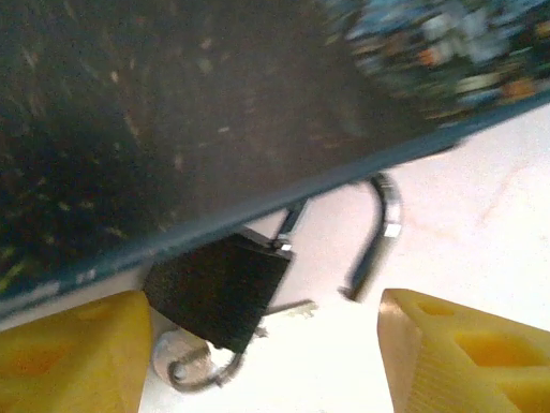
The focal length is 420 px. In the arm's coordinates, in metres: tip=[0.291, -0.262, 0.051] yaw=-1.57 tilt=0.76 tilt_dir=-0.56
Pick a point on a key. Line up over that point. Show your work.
Key: pixel (288, 308)
Spot straight below the gripper: (240, 303)
Offset right in the picture ≈ 0.026 m
Offset up in the picture ≈ -0.006 m
Picture right, in the arm's axes = (cos(yaw), sin(yaw)) = (cos(-1.57), sin(-1.57)) = (0.001, -1.000)
Picture up, in the arm's axes = (-sin(yaw), cos(yaw)) = (1.000, 0.001)
Move = offset right × picture right + offset up × picture up = 0.026 × (0.001, -1.000) + (-0.006) × (1.000, 0.001) = (-0.006, -0.026) m
Target = tip + move = (0.291, -0.262) + (-0.006, -0.026) = (0.285, -0.288) m
Length of the move = √((-0.006)² + (-0.026)²) = 0.027 m
Already lined up (within 0.02 m)? 0.027 ≥ 0.02, so no
